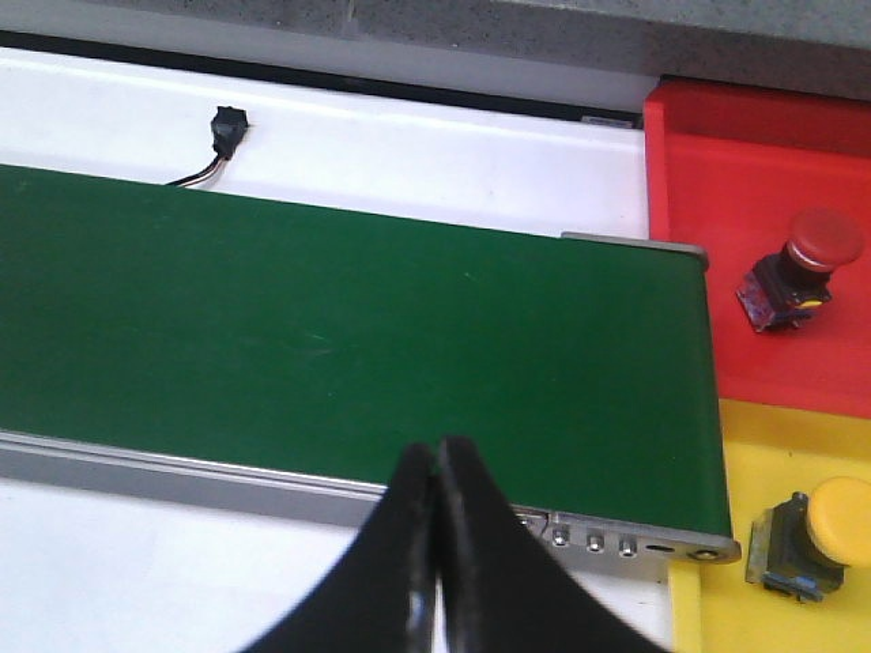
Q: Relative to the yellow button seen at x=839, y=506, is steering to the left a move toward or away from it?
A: away from
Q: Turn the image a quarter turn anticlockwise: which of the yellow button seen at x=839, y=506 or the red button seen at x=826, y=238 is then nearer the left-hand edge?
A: the red button
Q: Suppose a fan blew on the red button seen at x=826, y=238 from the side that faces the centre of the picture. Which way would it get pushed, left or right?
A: right
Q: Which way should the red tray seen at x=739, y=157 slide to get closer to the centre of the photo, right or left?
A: left
